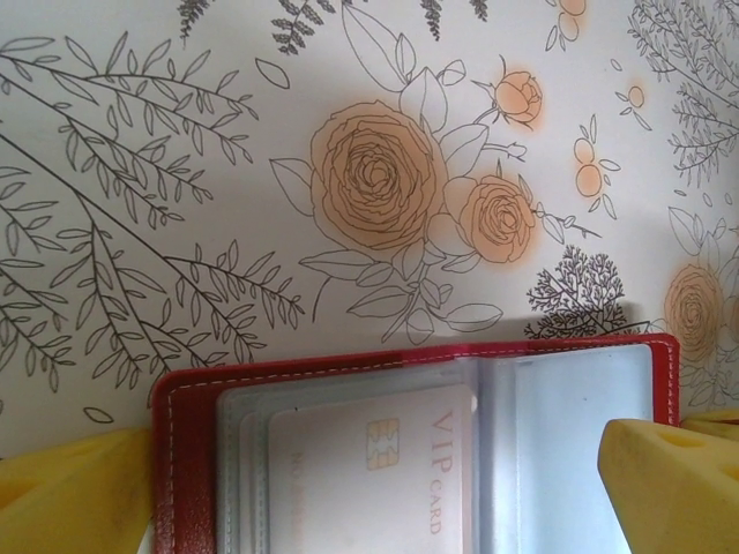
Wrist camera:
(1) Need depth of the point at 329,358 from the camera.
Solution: 11.2 centimetres.
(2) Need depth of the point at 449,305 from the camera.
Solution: 12.8 centimetres.
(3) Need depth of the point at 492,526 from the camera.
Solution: 12.0 centimetres.
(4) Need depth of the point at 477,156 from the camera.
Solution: 13.3 centimetres.
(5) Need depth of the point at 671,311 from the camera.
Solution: 17.4 centimetres.
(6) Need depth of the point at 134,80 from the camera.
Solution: 9.4 centimetres.
